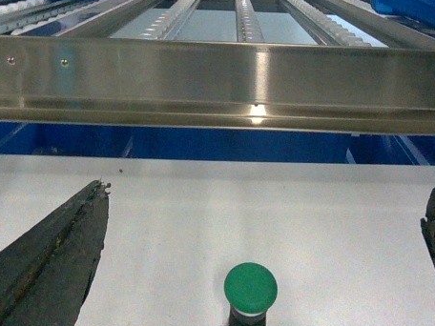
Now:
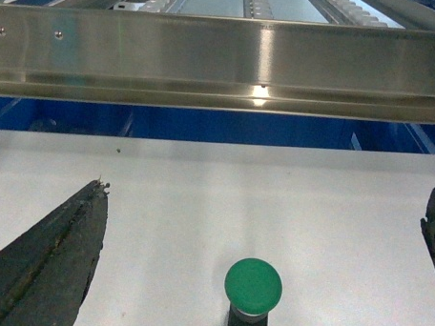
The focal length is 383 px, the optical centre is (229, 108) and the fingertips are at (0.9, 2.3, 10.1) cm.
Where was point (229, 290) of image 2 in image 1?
[228, 292]
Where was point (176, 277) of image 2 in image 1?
[177, 287]
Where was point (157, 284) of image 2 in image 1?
[159, 294]
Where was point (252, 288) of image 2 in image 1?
[250, 289]
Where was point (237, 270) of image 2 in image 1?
[235, 273]
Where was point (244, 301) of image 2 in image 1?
[242, 301]
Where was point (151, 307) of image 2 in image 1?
[153, 315]
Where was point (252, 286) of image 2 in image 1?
[250, 287]
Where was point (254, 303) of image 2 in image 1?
[252, 303]
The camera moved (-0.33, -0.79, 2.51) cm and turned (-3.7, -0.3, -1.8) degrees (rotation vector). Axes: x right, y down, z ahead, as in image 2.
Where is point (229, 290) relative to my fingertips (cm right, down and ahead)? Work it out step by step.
Match in image 1: (228, 292)
Lens distortion: small
Without the rotation = (228, 292) rotated by (3.7, 0.3, 1.8) degrees = (225, 262)
Disparity in y = 262 - 290 = -28 px
Pixels from centre = 262 - 108 = 154 px
Depth = (focal length * move down - pixels from centre * move ahead) / disparity = (383 * (-0.79) - 154 * 2.51) / (-28) = (-302.57 - 386.54) / (-28) = -689.11 / (-28) = 24.6 cm
Right of the camera = (x - centre x) * depth / focal length = (229 - 229) * 24.6 / 383 = 0.0 cm
Down from the camera = (y - centre y) * depth / focal length = (290 - 108) * 24.6 / 383 = 11.7 cm
Offset = (right, down, depth) - fingertips = (0.0, 11.7, 24.6) - (0.9, 2.3, 10.1) = (-0.9, 9.4, 14.5) cm
Between the fingers? no
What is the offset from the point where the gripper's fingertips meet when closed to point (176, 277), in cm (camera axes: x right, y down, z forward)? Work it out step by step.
Match in image 1: (177, 287)
Lens distortion: small
Without the rotation = (177, 287) rotated by (3.7, 0.3, 1.8) degrees = (175, 256)
Disparity in y = 256 - 277 = -21 px
Pixels from centre = 256 - 108 = 148 px
Depth = (focal length * move down - pixels from centre * move ahead) / disparity = (383 * (-0.79) - 148 * 2.51) / (-21) = (-302.57 - 371.48) / (-21) = -674.05 / (-21) = 32.1 cm
Right of the camera ≈ -4.5 cm
Down from the camera ≈ 14.4 cm
Offset = (right, down, depth) - fingertips = (-4.5, 14.4, 32.1) - (0.9, 2.3, 10.1) = (-5.4, 12.1, 22.0) cm
Between the fingers? no
